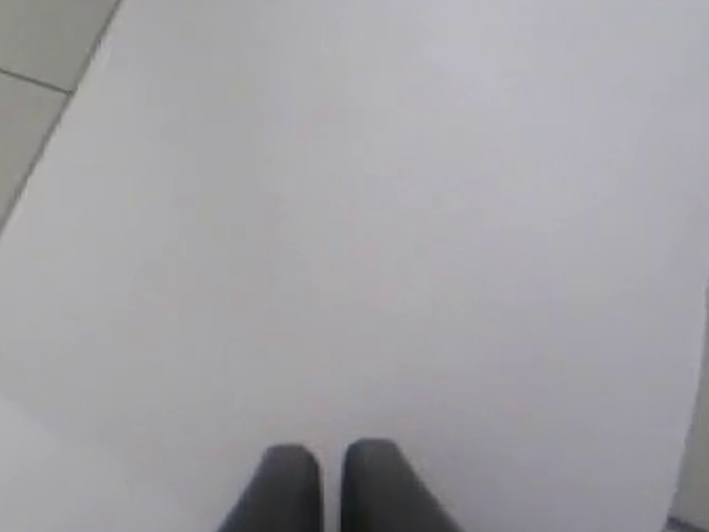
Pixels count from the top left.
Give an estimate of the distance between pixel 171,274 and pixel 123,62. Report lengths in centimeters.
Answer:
4.1
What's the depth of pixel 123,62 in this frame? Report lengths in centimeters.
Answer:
17.0
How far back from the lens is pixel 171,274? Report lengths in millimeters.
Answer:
152
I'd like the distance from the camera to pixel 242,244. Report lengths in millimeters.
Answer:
151
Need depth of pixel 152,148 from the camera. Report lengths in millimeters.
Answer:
162
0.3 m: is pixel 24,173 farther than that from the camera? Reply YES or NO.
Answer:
NO
